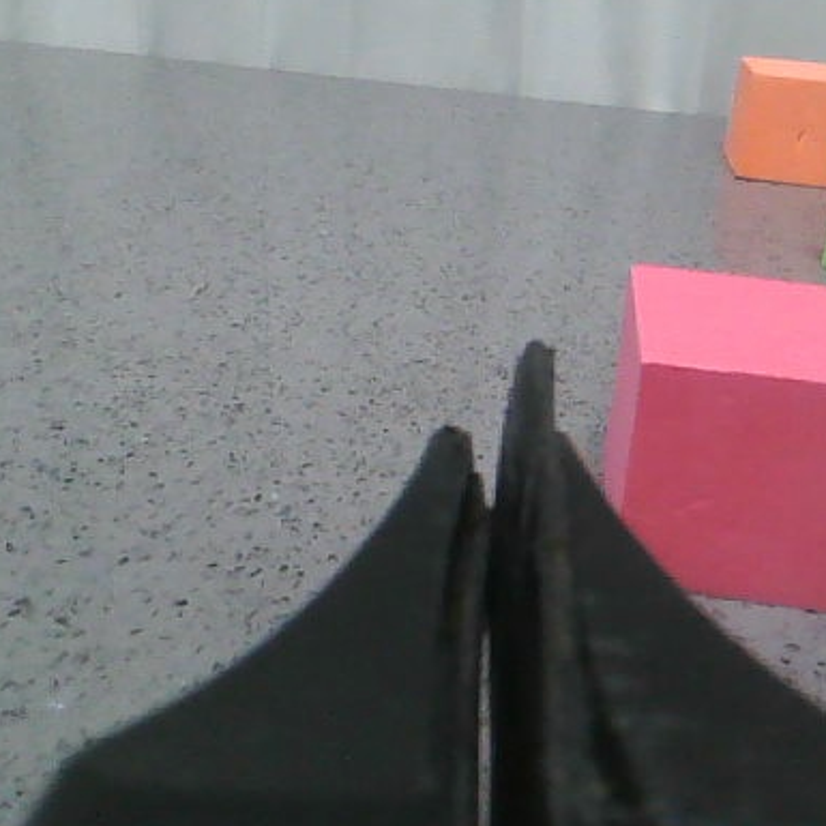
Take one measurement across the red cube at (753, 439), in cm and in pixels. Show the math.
Physical size ≈ 8.5 cm
Opposite edges: (732, 599), (776, 279)
Apparent size = sqrt((776 - 732)^2 + (599 - 279)^2) = 323 px
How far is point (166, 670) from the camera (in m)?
0.217
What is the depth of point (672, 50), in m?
0.749
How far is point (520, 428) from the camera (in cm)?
11.6
